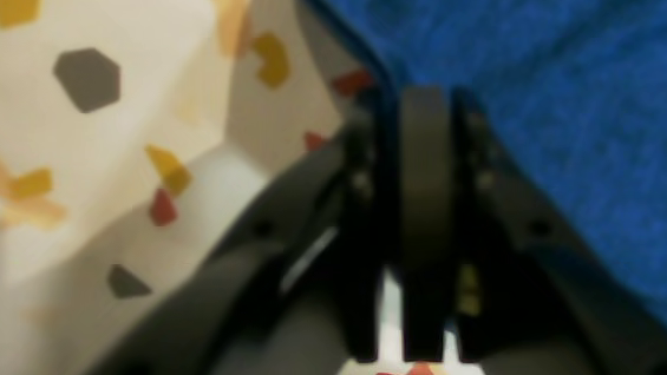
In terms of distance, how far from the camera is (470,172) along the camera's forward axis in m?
0.098

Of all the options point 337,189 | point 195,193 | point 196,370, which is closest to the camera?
point 196,370

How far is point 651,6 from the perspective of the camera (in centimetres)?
16.6

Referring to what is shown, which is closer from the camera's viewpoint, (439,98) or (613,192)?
(439,98)

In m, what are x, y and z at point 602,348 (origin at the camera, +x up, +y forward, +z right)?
(-0.017, 0.064, 0.028)

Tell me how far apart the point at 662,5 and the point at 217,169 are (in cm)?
12.7

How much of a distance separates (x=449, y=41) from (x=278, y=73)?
0.145 ft

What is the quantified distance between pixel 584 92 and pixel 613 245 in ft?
0.143

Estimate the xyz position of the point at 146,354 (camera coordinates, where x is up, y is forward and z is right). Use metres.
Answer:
(-0.017, 0.069, -0.019)

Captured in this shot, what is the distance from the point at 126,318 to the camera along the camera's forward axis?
156mm

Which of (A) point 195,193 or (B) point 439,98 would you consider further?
(A) point 195,193

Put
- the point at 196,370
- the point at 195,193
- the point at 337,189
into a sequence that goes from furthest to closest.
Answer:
the point at 195,193, the point at 337,189, the point at 196,370

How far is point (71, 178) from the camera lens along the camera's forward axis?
0.156 metres

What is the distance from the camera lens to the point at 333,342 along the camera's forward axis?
10.0 cm

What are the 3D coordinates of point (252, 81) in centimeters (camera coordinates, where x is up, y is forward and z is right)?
(2.6, 15.8, -1.9)

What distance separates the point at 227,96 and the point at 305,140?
0.84 inches

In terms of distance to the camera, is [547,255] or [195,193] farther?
[195,193]

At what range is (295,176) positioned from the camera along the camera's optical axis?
0.325 ft

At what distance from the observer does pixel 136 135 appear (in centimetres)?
15.7

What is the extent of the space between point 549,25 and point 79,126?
119 mm

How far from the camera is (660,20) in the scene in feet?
0.548

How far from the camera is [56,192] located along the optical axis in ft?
0.511

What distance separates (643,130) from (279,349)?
13.3cm
